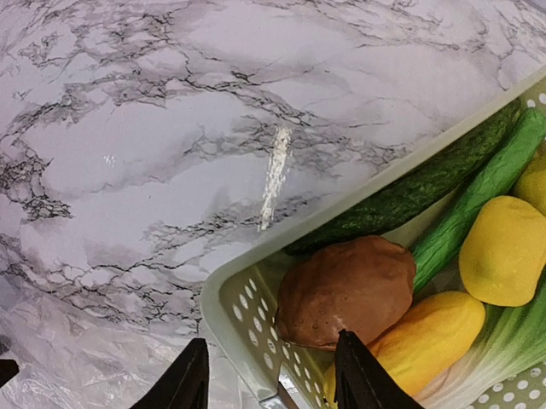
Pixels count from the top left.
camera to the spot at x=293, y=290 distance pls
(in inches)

5.8 in

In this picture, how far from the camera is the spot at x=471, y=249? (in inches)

5.5 in

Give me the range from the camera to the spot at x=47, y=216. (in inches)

8.4 in

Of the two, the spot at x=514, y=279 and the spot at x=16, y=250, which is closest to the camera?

the spot at x=514, y=279

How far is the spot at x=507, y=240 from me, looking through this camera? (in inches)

4.8 in

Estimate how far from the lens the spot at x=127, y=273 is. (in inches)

8.1 in

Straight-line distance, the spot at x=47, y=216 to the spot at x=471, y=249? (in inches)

12.6 in

